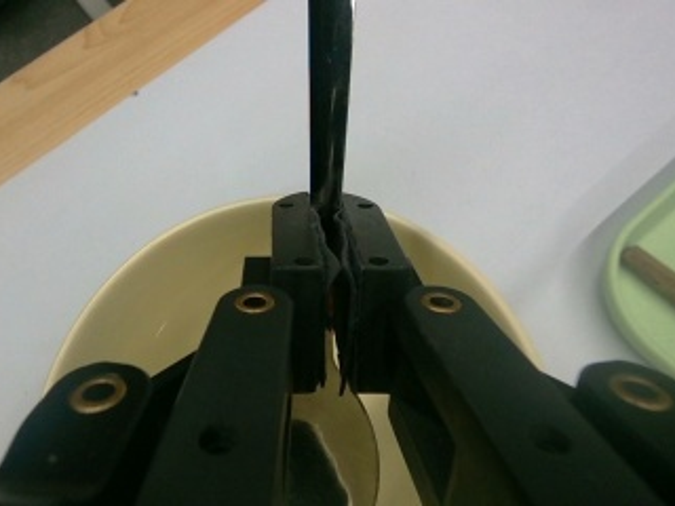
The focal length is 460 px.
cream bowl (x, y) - <152, 285>
